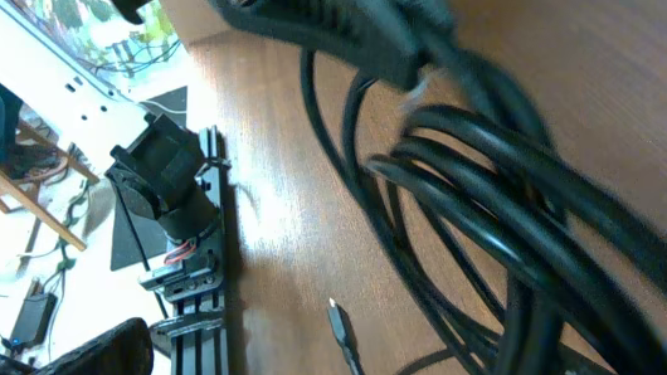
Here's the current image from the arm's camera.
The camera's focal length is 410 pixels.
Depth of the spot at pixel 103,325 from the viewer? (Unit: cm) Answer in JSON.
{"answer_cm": 148.5}

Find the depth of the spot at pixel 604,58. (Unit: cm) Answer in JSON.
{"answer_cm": 58.3}

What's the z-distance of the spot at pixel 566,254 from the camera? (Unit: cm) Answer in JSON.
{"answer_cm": 7.1}

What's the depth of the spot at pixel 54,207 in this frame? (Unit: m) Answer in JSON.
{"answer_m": 1.988}

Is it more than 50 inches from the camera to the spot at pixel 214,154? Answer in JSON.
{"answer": false}

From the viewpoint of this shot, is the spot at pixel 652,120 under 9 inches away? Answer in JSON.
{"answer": false}

